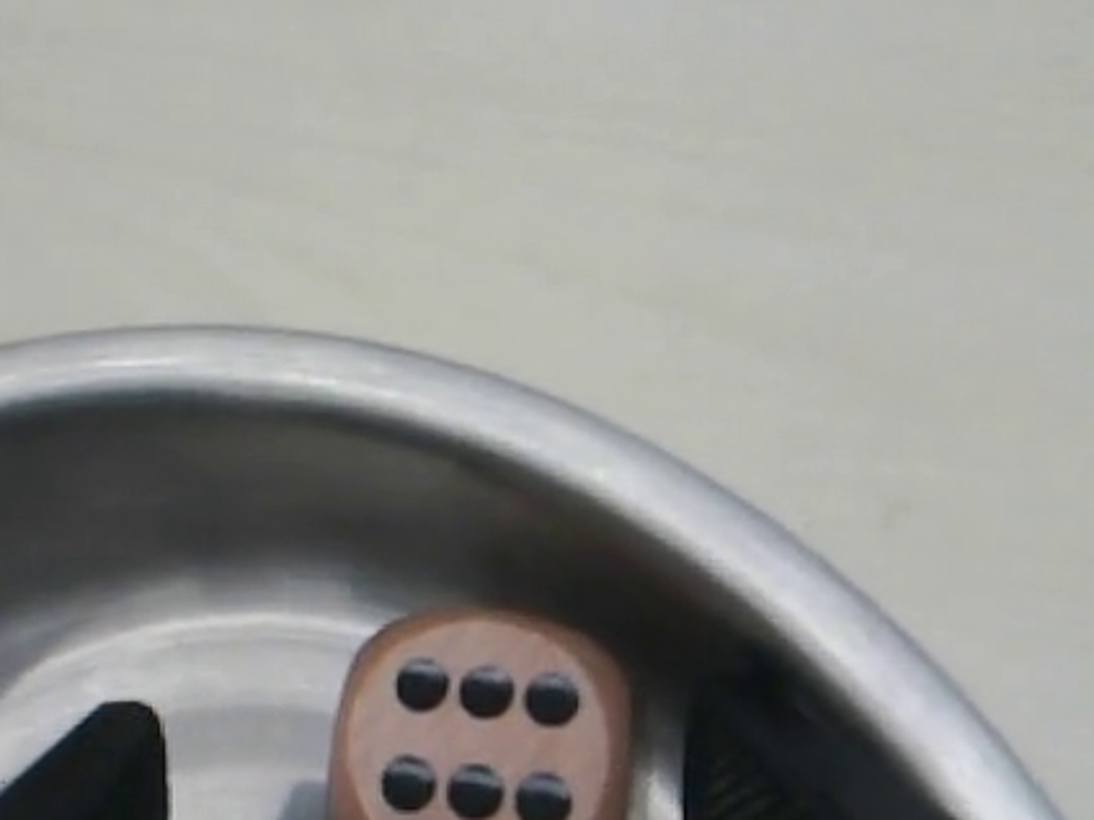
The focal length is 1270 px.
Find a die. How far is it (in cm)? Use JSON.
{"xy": [483, 754], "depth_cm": 12.0}
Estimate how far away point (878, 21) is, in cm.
18.4
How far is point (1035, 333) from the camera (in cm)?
16.2
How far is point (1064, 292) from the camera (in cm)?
16.4
